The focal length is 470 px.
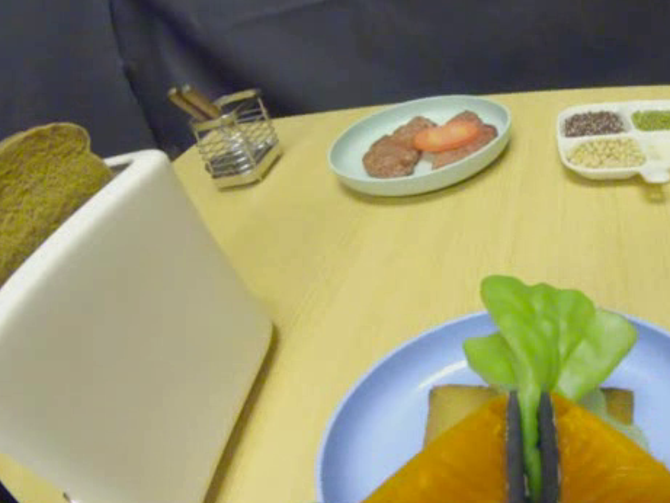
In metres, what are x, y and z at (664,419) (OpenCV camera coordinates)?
(0.142, 0.100, 0.169)

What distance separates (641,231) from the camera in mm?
297

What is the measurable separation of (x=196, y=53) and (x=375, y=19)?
40.5 centimetres

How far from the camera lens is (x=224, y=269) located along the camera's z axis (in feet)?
0.94

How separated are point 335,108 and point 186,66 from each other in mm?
368

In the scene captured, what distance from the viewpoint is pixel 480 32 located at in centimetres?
65.8

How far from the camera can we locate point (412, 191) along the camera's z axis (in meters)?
0.45

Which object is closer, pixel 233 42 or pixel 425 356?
pixel 425 356

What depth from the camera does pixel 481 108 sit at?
0.53m

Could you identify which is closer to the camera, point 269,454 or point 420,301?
point 269,454

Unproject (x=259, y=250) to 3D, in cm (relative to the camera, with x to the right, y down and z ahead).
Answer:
(-7.7, 0.1, 46.7)

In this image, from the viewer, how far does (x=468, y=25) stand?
0.66 meters

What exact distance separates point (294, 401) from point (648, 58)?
0.75 metres

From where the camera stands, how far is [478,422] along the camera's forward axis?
0.12 meters

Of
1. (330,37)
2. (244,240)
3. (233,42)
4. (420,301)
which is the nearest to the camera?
(420,301)

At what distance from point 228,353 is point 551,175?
341 millimetres

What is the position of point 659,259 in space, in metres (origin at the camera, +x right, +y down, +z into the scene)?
(0.220, 0.012, 0.268)

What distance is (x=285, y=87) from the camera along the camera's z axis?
0.86m

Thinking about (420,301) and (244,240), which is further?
(244,240)

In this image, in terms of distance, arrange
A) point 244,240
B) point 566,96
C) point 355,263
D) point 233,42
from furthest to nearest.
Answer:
point 233,42 → point 566,96 → point 244,240 → point 355,263

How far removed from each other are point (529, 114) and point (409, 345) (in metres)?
0.44

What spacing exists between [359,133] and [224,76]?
1.558 ft

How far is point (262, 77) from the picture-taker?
2.826 feet
